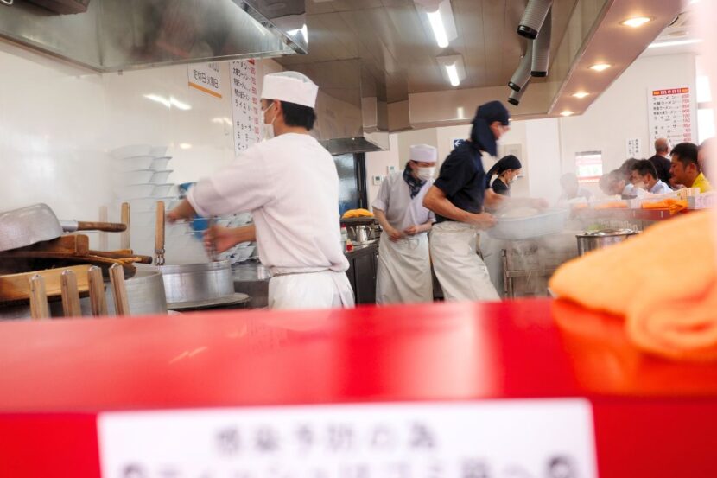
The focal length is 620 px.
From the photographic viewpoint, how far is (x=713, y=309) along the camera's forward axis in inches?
20.6

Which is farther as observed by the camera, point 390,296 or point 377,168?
point 377,168

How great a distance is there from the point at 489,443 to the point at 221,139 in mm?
4692

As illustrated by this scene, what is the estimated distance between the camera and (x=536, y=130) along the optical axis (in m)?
9.69

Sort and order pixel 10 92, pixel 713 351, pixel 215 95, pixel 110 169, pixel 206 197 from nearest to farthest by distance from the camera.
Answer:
1. pixel 713 351
2. pixel 206 197
3. pixel 10 92
4. pixel 110 169
5. pixel 215 95

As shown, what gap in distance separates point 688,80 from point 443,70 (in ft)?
13.4

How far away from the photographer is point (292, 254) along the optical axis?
7.29 feet

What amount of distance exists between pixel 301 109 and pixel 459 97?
288 inches

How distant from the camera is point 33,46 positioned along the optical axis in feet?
9.66

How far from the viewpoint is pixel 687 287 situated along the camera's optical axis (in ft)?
1.81

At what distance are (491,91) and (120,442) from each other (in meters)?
9.28

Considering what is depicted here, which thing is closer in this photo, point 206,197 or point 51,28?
point 206,197

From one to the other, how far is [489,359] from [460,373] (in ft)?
0.17

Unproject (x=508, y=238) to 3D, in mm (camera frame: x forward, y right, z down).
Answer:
(3783, 914, -5)

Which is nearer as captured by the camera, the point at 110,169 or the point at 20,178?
the point at 20,178

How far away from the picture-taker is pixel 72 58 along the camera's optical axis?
324 centimetres

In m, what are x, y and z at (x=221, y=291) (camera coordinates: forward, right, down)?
(2.52, -0.56, 0.21)

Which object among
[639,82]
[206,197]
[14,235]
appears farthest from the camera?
[639,82]

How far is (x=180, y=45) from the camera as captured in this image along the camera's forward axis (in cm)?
321

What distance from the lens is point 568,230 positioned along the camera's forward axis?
4867 millimetres

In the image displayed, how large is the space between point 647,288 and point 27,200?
2959 mm

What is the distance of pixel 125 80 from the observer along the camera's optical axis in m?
3.73

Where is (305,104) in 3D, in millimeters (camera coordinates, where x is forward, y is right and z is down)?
(2344, -201, -509)
